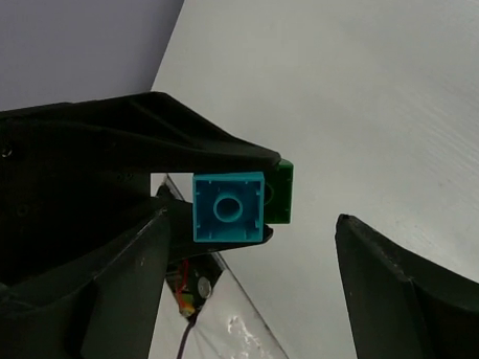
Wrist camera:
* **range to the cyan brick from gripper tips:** 40 mm
